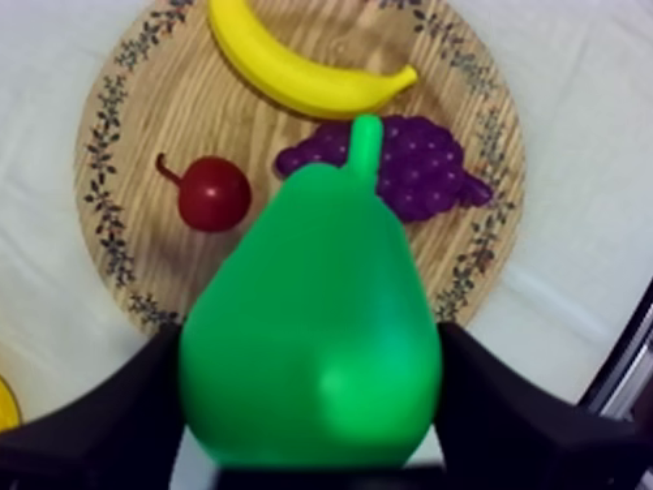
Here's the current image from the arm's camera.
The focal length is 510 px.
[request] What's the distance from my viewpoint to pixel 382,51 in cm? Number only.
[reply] 34.4
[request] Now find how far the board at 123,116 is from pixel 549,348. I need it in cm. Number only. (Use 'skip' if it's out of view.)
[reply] 37.4
